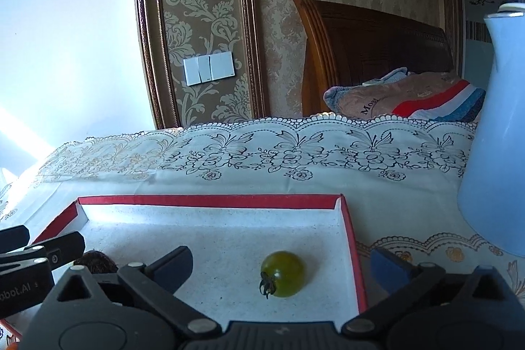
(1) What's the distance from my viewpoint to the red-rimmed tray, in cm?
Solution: ~18.6 centimeters.
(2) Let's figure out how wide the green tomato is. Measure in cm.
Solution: ~3.1 centimeters.
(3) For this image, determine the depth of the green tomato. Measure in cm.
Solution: ~17.3 centimeters.
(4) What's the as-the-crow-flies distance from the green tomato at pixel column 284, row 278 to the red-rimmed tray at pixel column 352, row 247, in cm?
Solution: ~5.4 centimeters.
